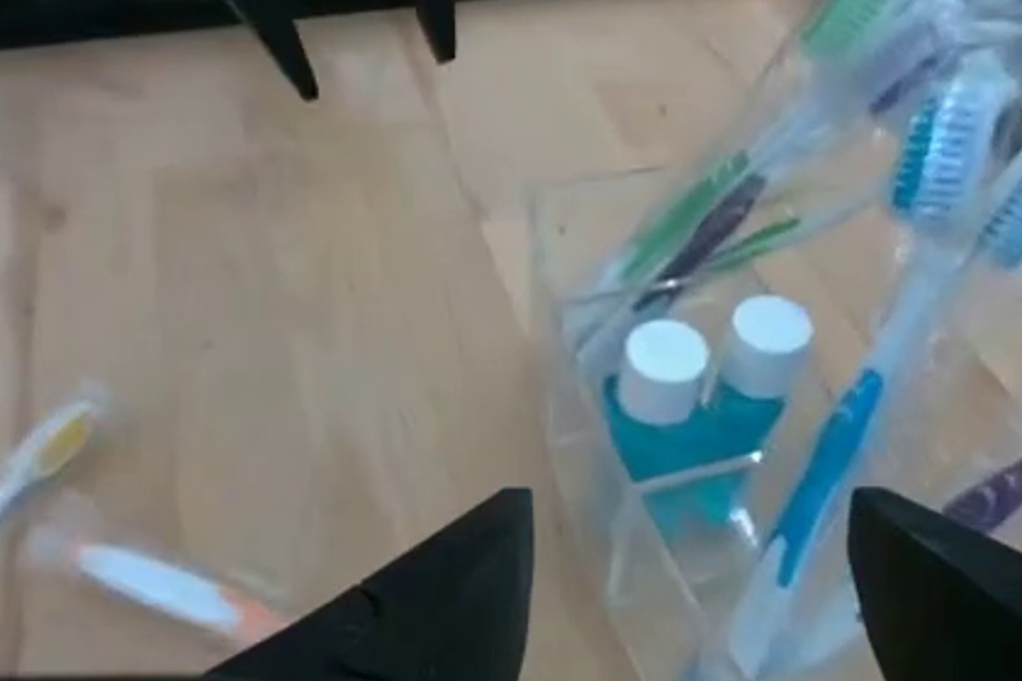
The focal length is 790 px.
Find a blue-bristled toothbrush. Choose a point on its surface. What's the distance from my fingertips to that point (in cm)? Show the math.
Where the fingertips would meet: at (690, 516), depth ~ 10.9 cm
Blue-bristled toothbrush: at (938, 181), depth ~ 16.7 cm
Forward = object depth - fingertip depth = 16.7 - 10.9 = 5.8 cm
Right of the fingertips ~ 5.8 cm
Down from the fingertips ~ -6.1 cm
Distance = sqrt(forward**2 + right**2 + down**2) = sqrt(5.8**2 + 5.8**2 + (-6.1)**2) = 10.2 cm
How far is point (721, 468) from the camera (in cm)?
24.6
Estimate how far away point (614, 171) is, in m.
0.413
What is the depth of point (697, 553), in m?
0.281
